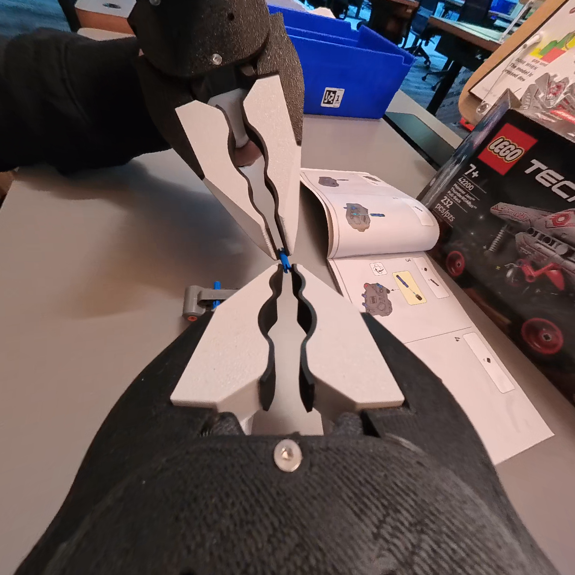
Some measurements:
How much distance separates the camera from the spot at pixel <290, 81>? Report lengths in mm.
140 mm
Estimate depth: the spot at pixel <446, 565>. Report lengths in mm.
37 mm
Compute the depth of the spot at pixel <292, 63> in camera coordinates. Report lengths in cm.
14.0 cm
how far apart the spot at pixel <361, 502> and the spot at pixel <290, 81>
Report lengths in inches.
7.3 in
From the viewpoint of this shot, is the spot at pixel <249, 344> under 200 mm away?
yes
